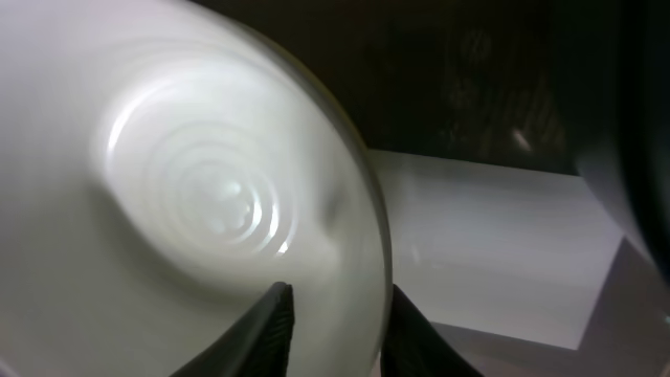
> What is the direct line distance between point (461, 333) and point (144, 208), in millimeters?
Around 148 millimeters.
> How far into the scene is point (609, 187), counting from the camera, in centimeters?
I'd estimate 12.0 centimeters.
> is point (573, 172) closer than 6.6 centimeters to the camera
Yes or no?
No
